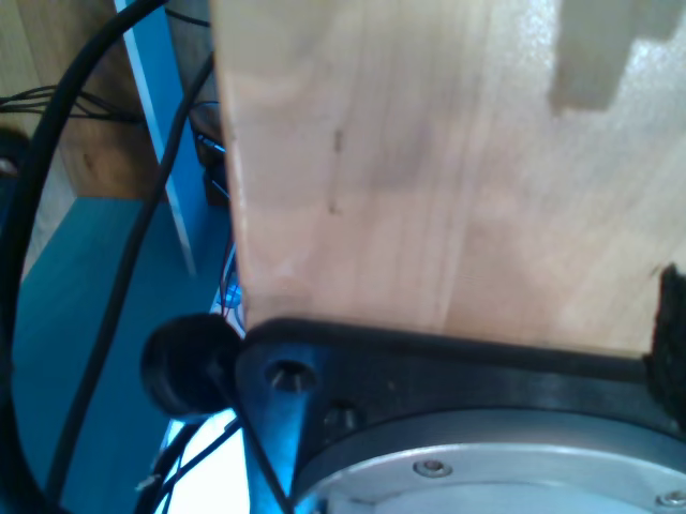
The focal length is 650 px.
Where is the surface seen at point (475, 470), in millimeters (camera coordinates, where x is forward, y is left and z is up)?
(144, -30, -46)

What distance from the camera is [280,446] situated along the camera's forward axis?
0.17 metres

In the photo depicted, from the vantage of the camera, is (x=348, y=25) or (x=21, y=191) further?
(x=21, y=191)

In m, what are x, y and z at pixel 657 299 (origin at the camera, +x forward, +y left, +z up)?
(0.127, -0.061, -0.007)

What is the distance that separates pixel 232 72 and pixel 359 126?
23 millimetres

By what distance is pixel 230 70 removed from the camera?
106mm

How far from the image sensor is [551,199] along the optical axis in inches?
4.51

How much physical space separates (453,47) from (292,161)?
1.35 inches

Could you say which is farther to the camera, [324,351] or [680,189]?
[324,351]

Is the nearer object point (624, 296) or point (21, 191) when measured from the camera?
point (624, 296)

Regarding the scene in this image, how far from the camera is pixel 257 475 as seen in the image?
18.3 centimetres

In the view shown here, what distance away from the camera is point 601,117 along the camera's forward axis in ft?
0.34

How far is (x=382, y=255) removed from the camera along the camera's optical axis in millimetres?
129

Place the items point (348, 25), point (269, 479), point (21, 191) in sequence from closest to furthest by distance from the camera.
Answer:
point (348, 25), point (269, 479), point (21, 191)

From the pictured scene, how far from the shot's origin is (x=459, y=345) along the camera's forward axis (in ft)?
0.47

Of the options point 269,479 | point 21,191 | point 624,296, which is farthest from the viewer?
point 21,191

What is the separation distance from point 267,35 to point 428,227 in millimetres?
45

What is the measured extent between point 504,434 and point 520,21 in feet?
0.27

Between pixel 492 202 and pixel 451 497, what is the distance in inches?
2.67

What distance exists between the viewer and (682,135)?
0.10 metres

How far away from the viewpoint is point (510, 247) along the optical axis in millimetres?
123

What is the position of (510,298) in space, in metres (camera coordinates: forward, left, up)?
(0.133, -0.035, -0.008)

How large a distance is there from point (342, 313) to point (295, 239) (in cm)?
2.3
